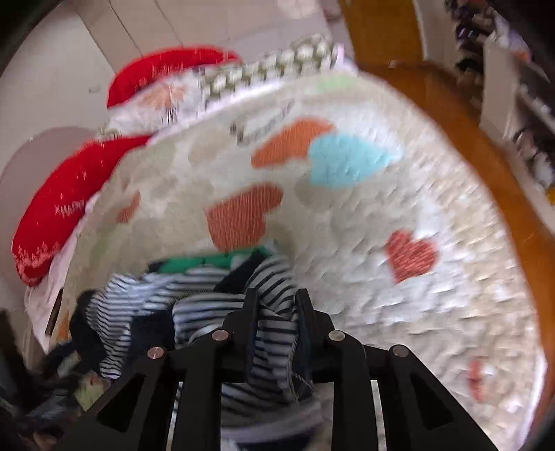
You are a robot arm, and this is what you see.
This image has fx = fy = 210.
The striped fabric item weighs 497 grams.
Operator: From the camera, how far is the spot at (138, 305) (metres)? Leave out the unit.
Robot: 0.166
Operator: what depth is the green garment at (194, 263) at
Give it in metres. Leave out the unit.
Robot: 0.185
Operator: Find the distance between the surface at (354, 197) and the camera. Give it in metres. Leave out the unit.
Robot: 0.181
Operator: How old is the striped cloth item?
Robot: I can't tell its age from the photo.
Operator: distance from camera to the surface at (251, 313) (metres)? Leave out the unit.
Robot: 0.096
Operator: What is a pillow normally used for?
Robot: Resting the head
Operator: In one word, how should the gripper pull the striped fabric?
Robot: Gently
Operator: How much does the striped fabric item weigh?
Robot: The striped fabric item weighs 497 grams.
